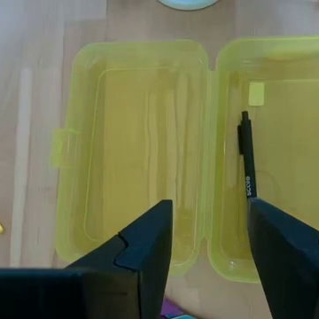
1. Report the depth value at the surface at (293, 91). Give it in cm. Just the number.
27.8
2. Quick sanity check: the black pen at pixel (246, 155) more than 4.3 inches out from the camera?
Yes.
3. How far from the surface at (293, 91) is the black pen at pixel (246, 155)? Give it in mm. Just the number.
84
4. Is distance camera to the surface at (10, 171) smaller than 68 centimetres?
Yes.
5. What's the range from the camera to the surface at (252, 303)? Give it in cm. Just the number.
25.4
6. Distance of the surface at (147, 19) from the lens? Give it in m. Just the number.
0.315
